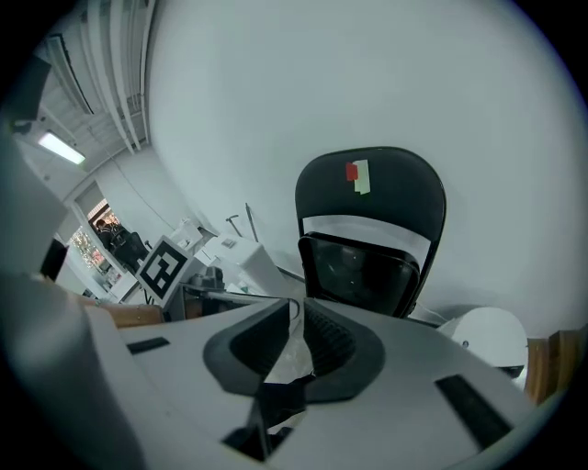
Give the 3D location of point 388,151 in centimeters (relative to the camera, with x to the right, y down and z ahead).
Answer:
(20.8, -18.0, 25.1)

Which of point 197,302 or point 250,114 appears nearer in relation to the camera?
point 197,302

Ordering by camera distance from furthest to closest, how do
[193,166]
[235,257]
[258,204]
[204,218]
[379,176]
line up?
[204,218]
[193,166]
[258,204]
[235,257]
[379,176]

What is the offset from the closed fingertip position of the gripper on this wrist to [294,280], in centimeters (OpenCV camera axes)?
(-0.5, 39.0, 111.8)

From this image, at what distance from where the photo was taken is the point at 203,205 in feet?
5.580

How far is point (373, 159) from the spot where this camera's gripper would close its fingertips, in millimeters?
338

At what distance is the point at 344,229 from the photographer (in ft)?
1.734

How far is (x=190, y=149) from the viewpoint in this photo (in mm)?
924

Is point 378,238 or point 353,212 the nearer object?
point 353,212

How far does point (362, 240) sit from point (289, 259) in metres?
0.641

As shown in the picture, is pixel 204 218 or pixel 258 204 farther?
pixel 204 218

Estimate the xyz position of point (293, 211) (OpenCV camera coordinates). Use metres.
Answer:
(-0.010, -0.098, 0.654)

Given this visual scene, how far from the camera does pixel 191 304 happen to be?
0.125m

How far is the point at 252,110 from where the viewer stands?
0.407 meters

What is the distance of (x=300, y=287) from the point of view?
3.791 feet

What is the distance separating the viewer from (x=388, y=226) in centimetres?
39.8

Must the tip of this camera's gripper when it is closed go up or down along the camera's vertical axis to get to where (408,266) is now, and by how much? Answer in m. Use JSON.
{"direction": "down", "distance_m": 0.038}

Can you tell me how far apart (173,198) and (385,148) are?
423.8cm

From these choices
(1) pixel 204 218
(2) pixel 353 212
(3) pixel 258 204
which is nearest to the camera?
(2) pixel 353 212

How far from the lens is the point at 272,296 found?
609 mm

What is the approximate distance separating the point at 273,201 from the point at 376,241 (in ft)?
1.677

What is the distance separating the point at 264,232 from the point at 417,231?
902mm

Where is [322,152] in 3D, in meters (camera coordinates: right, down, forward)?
(0.082, -0.241, 0.382)

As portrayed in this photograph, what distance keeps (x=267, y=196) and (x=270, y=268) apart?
14.37 inches

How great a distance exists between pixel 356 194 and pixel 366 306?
1.566 ft

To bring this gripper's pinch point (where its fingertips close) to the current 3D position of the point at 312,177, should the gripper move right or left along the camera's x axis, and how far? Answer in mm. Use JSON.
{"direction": "right", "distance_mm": 61}

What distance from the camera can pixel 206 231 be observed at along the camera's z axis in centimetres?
287.7
